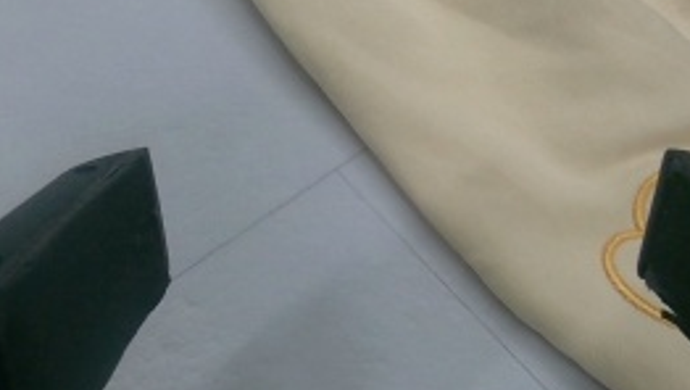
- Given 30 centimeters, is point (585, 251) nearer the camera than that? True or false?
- true
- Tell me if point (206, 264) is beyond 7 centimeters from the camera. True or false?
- true
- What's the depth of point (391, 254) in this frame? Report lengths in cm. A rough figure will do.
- Around 15 centimeters.
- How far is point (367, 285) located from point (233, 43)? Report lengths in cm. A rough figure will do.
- Around 9 centimeters.
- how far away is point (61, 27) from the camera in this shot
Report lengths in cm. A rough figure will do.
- It's roughly 19 centimeters from the lens.
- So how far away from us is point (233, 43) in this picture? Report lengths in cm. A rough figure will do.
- About 19 centimeters from the camera.
